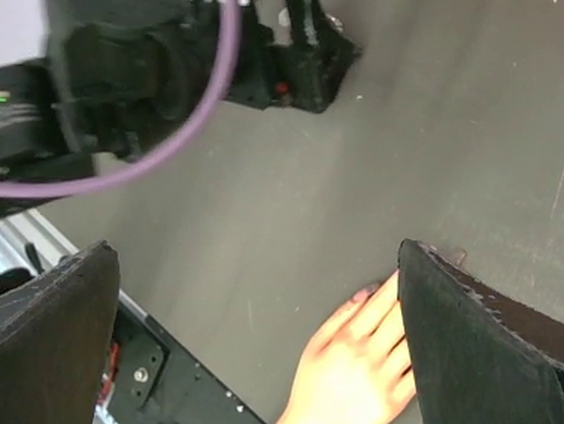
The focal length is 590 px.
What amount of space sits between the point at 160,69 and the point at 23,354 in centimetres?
24.0

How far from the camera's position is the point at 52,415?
0.345 ft

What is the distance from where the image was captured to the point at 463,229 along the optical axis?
16.79 inches

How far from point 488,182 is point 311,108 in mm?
137

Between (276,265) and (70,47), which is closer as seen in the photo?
(70,47)

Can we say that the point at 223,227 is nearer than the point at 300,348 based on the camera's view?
No

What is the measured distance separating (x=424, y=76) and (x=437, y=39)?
0.099 ft

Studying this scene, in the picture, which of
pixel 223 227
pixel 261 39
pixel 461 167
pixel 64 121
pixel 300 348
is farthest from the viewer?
pixel 223 227

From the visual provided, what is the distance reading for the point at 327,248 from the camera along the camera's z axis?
1.606ft

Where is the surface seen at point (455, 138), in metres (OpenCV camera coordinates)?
(0.129, -0.055, 0.433)

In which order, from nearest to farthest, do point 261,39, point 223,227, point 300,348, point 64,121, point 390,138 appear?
point 64,121
point 261,39
point 390,138
point 300,348
point 223,227

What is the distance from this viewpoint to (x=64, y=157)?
12.53 inches

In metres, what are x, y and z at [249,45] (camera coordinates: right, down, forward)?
(-0.021, -0.111, 0.383)

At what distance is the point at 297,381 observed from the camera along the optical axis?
462 millimetres

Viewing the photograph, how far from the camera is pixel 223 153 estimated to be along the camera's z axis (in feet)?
1.84

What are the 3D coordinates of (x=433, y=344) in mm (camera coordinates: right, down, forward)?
(30, 26, 119)

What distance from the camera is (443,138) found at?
0.44 metres

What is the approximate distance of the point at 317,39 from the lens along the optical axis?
0.38m

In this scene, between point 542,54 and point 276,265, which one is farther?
point 276,265

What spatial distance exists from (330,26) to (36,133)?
21.3cm

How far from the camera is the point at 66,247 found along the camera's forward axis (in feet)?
2.27

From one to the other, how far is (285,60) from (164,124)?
0.10 m

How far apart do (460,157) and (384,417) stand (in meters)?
0.19
